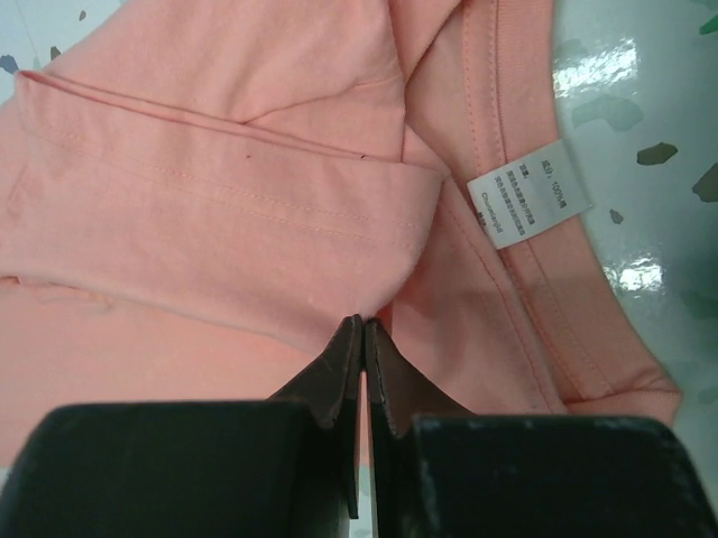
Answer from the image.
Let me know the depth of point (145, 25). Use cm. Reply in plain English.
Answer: I'd say 16.5 centimetres.
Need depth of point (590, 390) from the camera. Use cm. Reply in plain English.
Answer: Point (590, 390) sits about 16.0 centimetres away.
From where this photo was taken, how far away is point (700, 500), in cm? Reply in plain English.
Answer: Maybe 3.0 centimetres.
